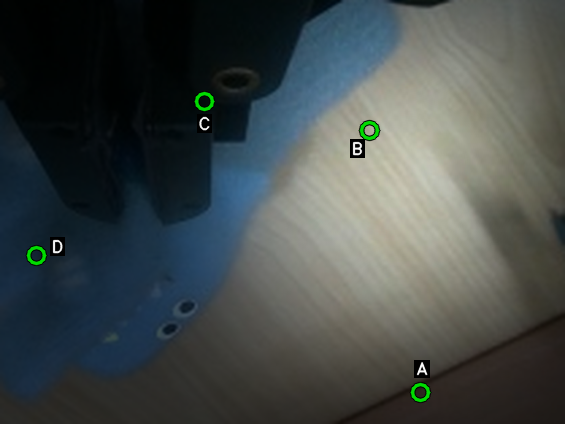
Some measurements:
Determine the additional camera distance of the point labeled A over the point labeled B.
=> 3.1 inches
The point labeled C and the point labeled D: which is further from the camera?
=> The point labeled D
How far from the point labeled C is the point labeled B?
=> 7.3 inches
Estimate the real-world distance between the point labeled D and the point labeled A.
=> 10.6 inches
